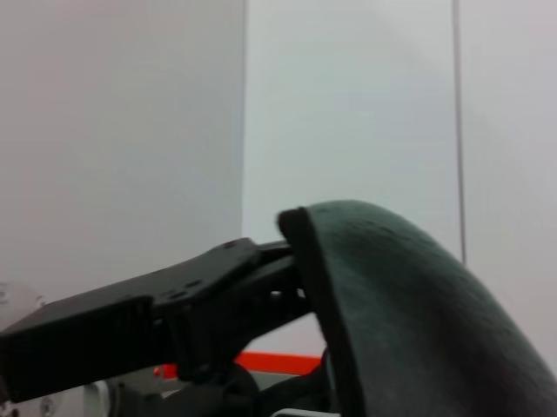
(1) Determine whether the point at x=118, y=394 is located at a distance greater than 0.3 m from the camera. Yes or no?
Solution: Yes.
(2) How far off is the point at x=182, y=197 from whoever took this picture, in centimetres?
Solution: About 83.8 cm.
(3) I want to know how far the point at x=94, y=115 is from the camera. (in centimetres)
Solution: About 75.7 cm.
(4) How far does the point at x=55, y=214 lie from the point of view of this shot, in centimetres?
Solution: About 70.9 cm.
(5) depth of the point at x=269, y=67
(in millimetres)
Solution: About 884 mm.
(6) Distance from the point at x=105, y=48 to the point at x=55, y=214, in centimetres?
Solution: About 25.7 cm.
